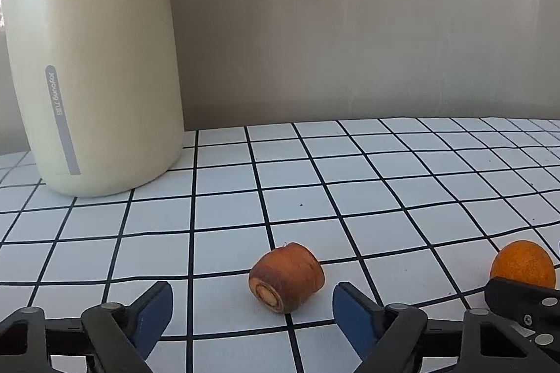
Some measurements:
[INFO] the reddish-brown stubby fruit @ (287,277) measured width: 34 mm
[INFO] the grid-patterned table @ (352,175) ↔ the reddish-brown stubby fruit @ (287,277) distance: 143 mm
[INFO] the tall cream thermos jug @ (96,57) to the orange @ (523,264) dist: 273 mm
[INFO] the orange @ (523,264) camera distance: 145 mm
